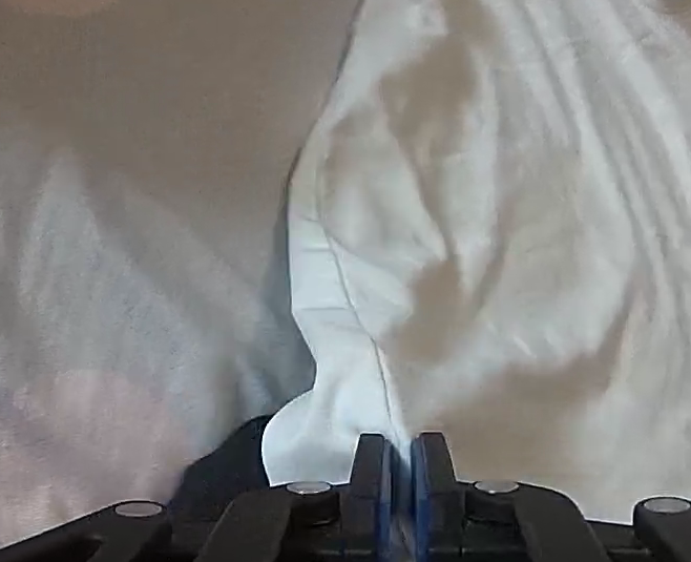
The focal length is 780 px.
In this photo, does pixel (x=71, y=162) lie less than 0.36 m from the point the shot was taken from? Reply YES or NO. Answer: YES
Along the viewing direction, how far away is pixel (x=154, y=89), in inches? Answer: Roughly 9.4 in.
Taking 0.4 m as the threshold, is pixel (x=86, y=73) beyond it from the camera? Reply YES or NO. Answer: NO
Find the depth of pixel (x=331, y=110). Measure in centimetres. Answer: Maybe 28.3 cm.
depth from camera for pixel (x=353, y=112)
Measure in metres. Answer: It's roughly 0.281 m from the lens.
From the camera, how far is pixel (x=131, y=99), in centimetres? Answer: 23.1 cm, roughly.
